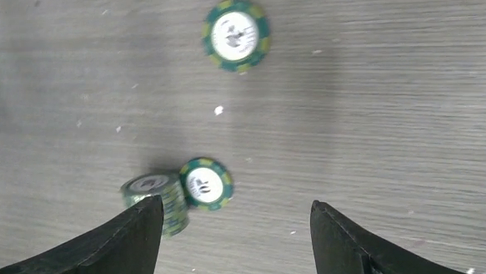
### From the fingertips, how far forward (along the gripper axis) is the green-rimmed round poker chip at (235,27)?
11.1 cm

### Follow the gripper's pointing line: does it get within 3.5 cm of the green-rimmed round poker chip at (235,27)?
Yes

